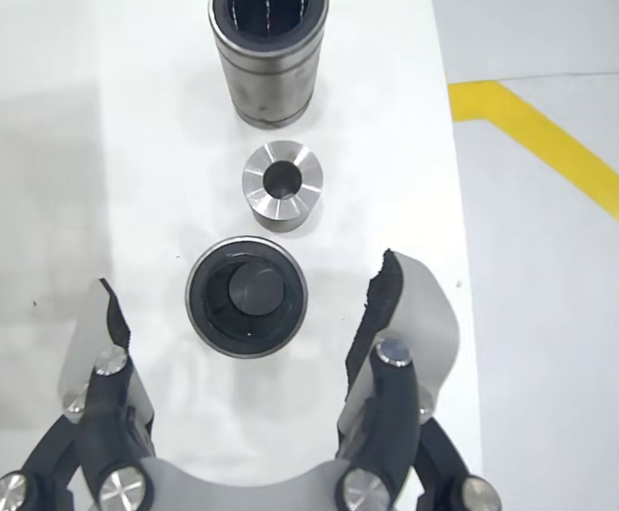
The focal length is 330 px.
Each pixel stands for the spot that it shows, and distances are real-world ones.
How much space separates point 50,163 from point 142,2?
12.5cm

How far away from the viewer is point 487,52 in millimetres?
870

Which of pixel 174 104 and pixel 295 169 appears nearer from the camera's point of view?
pixel 295 169

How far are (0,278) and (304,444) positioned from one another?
231 mm

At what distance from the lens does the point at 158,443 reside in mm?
187

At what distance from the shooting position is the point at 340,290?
201mm

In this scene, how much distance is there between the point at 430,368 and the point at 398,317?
15 mm

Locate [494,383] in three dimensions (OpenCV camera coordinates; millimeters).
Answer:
(440, 306, 811)

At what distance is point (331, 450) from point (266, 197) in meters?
0.157

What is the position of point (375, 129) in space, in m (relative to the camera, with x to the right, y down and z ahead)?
(0.039, -0.077, 0.208)

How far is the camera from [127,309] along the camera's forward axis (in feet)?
0.628

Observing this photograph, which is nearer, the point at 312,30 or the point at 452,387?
the point at 312,30

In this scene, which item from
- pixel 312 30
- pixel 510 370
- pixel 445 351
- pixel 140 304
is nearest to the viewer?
pixel 445 351

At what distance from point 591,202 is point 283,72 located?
99.7cm

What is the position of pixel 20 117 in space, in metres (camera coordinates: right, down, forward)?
(-0.198, -0.097, 0.192)

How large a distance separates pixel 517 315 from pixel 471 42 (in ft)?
2.266

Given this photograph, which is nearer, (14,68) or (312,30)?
(312,30)

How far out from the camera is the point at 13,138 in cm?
19.1

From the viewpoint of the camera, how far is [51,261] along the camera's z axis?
0.621ft

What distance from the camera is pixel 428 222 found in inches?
8.16

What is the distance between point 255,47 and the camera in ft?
0.439

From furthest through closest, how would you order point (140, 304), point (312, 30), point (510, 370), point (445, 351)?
point (510, 370) → point (140, 304) → point (312, 30) → point (445, 351)

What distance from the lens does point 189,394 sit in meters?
0.191
